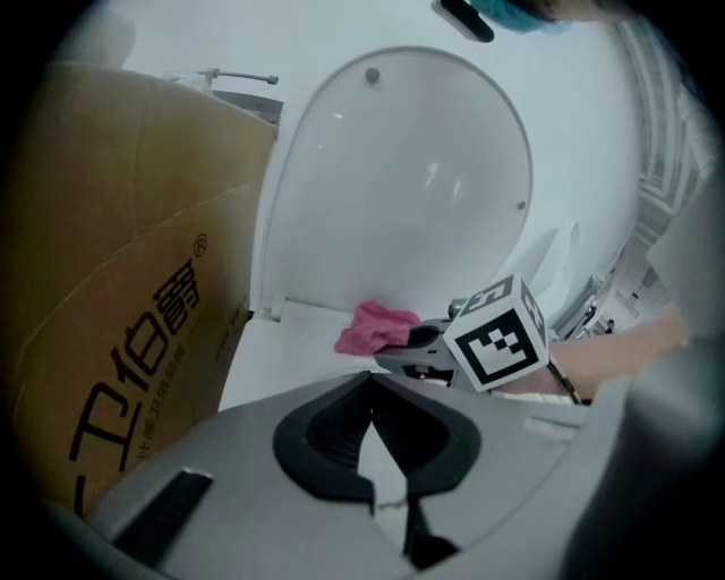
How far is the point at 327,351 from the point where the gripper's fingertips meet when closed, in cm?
13.3

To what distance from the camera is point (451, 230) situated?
8.59 inches

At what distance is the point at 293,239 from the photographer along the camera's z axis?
0.624ft

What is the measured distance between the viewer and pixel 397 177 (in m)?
0.171

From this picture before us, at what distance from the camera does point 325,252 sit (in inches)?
8.22

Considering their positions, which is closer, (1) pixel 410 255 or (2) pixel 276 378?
(2) pixel 276 378

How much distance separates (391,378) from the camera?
0.095 meters

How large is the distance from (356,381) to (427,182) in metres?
0.215

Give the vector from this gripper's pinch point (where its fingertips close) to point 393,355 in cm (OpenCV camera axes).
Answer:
(2.8, 2.8, 8.9)

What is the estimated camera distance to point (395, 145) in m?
0.151

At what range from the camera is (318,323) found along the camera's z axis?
0.796 ft

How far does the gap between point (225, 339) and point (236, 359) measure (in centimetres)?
29.1

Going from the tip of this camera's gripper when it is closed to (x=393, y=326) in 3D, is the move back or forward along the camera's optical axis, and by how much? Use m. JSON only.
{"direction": "forward", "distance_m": 0.118}

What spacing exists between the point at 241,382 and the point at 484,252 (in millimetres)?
379

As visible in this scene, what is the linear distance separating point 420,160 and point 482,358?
0.688 feet

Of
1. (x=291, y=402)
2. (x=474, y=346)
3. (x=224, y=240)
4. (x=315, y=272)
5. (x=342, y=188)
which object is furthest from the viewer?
(x=224, y=240)

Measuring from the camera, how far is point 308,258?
209 mm

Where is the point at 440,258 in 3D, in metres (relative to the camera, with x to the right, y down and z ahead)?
(0.113, -0.044, 0.242)

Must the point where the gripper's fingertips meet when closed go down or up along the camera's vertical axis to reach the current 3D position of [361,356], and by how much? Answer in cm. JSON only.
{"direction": "down", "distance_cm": 3.9}

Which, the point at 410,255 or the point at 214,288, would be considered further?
the point at 214,288

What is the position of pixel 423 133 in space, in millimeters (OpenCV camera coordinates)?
(65, -172, 145)

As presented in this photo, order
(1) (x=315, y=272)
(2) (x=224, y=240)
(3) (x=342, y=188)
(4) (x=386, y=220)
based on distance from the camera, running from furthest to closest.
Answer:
(2) (x=224, y=240), (1) (x=315, y=272), (4) (x=386, y=220), (3) (x=342, y=188)

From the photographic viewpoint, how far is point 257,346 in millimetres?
183

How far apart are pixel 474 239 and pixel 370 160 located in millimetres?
187

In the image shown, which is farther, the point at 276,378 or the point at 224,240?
the point at 224,240

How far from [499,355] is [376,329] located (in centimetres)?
14.2

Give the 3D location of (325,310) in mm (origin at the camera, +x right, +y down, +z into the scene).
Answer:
(-60, 35, 259)
